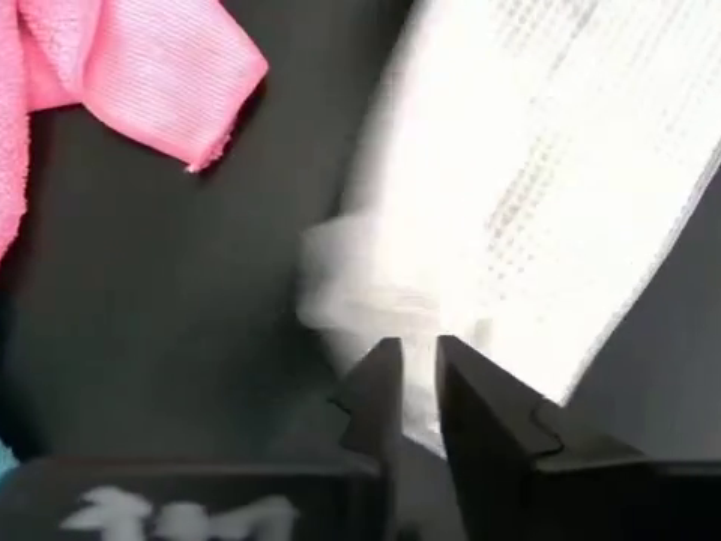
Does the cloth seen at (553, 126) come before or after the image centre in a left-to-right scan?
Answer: After
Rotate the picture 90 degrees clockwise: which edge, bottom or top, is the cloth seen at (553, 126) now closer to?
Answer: Bottom
